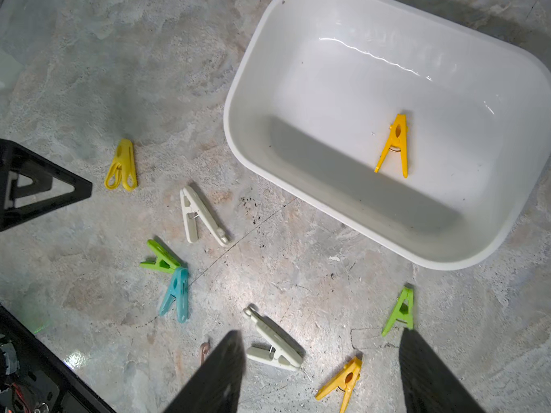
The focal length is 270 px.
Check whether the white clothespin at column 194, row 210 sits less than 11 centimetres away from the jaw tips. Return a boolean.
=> false
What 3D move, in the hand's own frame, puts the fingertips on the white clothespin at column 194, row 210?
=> The hand-frame displacement from the fingertips to the white clothespin at column 194, row 210 is 13.7 centimetres to the left, 6.4 centimetres down and 19.7 centimetres forward.
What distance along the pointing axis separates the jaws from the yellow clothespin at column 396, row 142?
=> Ignoring sideways offset, the yellow clothespin at column 396, row 142 is ahead of the fingertips along the approach axis by 19.3 centimetres.
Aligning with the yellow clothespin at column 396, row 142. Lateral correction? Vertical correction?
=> Relative to where the gripper currently aims, the yellow clothespin at column 396, row 142 lies 7.5 centimetres to the right and 1.0 centimetres up.
